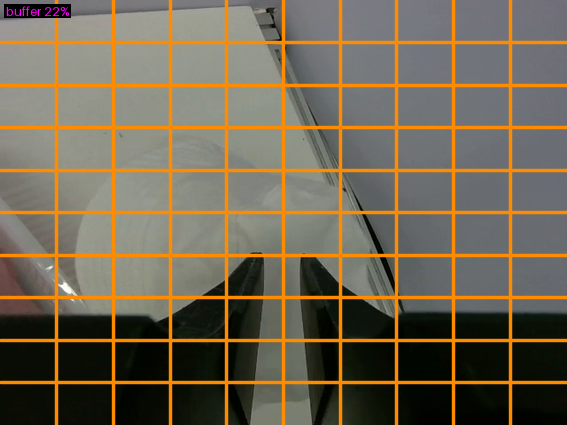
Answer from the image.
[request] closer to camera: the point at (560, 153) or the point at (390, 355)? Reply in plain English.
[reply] The nearer to the camera, of the point at (560, 153) and the point at (390, 355), is the point at (390, 355).
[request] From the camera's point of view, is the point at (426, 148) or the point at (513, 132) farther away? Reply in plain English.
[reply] When the point at (513, 132) and the point at (426, 148) are compared by camera distance, the farther is the point at (426, 148).
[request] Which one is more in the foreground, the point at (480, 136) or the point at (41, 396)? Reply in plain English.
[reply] Of the point at (41, 396) and the point at (480, 136), the one nearer the lens is the point at (41, 396).
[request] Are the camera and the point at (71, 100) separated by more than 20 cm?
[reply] yes
